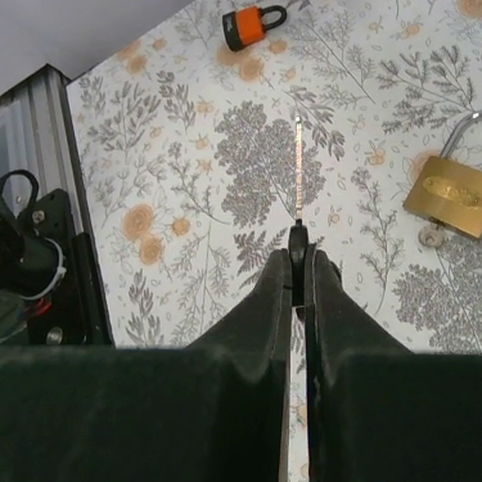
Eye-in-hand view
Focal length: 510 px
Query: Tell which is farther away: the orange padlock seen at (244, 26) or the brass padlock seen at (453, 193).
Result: The orange padlock.
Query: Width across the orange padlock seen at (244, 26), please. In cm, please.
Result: 3.9cm.
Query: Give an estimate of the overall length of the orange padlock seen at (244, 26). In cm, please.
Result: 7.0cm.
